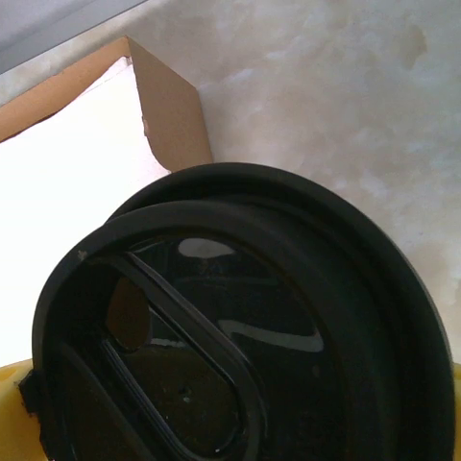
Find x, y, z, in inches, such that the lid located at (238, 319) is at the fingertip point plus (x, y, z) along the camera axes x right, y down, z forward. (0.0, -0.8, -1.1)
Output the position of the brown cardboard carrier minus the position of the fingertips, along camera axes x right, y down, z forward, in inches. (-1.1, -3.3, 3.2)
